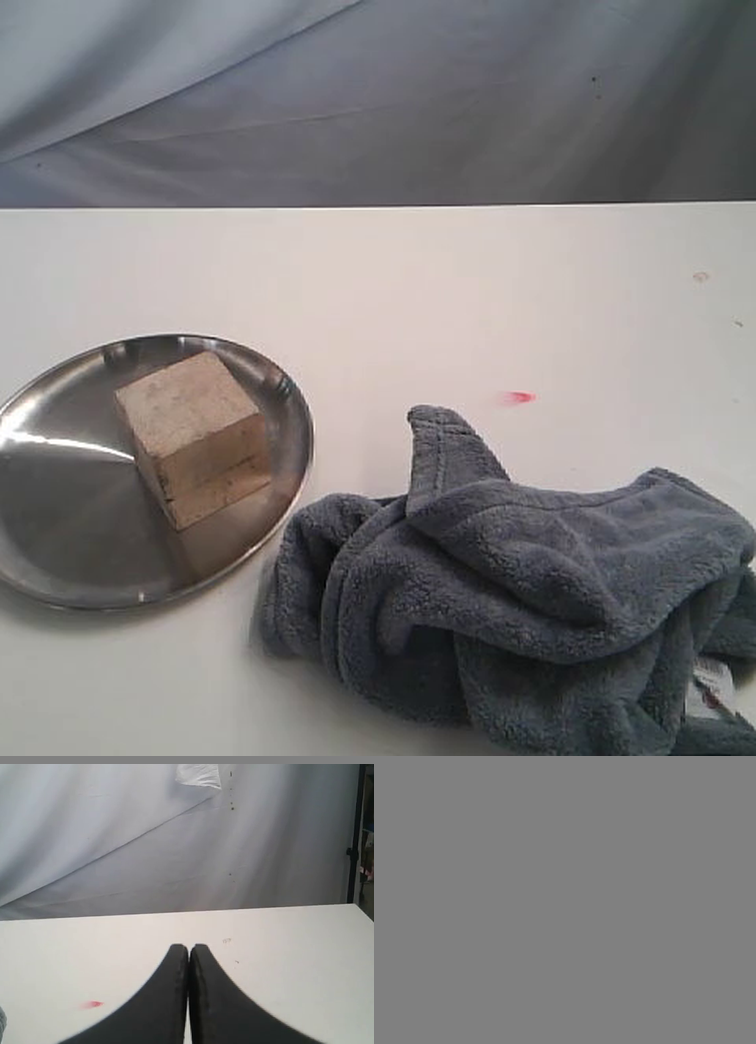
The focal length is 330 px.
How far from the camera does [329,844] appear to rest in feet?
3.950

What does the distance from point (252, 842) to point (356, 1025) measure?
34.48 inches

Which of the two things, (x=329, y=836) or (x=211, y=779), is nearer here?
(x=211, y=779)

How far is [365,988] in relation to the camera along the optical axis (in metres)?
0.462

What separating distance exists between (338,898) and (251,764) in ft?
1.994

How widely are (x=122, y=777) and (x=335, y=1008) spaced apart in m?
0.969

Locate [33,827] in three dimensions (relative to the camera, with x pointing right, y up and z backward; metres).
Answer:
(-0.546, 0.270, -1.165)

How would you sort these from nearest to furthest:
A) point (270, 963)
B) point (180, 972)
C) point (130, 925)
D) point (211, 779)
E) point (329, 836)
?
1. point (180, 972)
2. point (270, 963)
3. point (130, 925)
4. point (211, 779)
5. point (329, 836)

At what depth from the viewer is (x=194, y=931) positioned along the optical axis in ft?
2.110

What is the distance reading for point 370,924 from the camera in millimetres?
618

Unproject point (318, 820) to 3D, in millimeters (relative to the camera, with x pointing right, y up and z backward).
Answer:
(467, 299, -1170)

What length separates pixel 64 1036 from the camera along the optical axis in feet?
1.388

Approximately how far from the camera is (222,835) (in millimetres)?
1186

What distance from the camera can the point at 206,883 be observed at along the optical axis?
4.118ft

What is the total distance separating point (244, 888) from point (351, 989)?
2.696ft

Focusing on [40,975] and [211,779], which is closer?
[40,975]

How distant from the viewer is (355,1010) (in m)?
0.425

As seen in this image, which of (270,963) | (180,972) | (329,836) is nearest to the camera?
(180,972)

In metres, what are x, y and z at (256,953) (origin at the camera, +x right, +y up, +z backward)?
(0.117, -0.084, -0.558)

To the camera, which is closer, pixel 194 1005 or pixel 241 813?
pixel 194 1005

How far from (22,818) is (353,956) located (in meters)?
1.116

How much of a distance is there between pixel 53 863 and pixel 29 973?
74.7 centimetres

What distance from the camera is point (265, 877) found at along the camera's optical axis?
4.094ft
